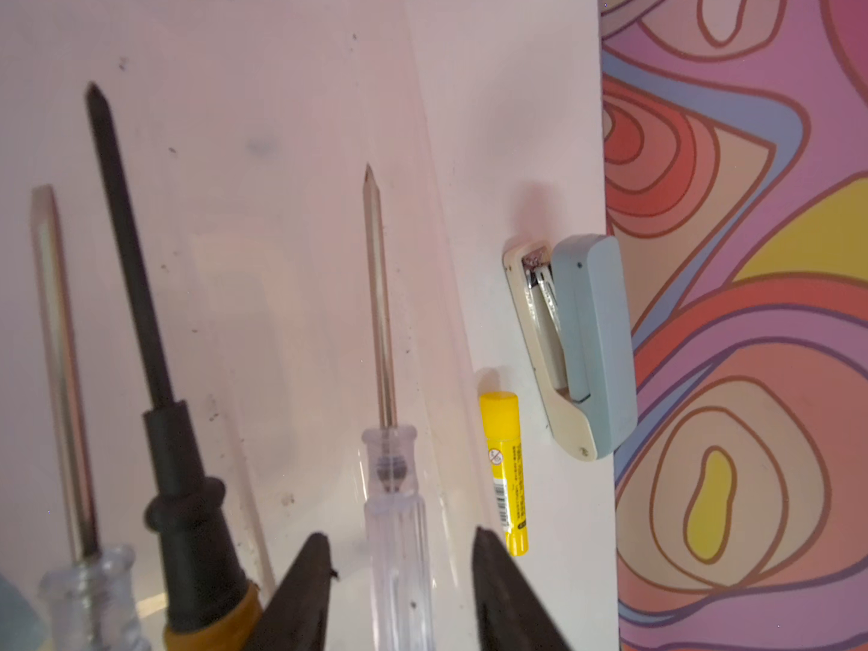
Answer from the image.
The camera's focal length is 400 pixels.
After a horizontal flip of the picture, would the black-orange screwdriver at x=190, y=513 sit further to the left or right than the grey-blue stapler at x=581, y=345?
right

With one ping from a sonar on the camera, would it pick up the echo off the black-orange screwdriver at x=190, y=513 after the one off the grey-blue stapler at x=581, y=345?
no

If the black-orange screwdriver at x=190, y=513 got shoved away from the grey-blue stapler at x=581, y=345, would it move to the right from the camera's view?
no

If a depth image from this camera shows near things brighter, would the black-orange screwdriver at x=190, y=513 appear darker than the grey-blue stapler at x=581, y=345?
no

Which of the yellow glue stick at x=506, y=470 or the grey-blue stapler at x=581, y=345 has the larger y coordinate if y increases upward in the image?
the grey-blue stapler

